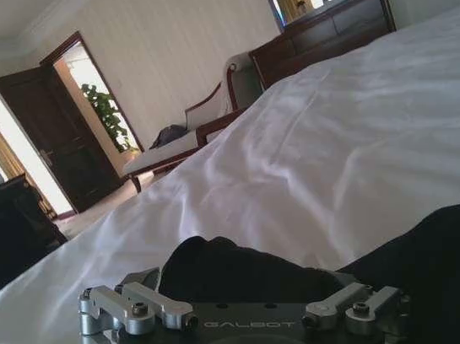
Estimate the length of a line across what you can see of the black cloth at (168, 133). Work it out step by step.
Real size ~ 41.9 cm
Edge pixels: (153, 141), (183, 127)
Size in the image = sqrt((183 - 153)**2 + (141 - 127)**2) = 33 px
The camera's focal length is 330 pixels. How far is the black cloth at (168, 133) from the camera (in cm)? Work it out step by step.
Distance = focal length * real size / size in the image = 330 * 41.9 / 33 = 419.0 cm
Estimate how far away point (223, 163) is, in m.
0.600
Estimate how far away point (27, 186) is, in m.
2.896
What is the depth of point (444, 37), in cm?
72.0
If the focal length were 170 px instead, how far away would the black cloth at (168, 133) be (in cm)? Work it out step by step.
Distance = focal length * real size / size in the image = 170 * 41.9 / 33 = 215.8 cm
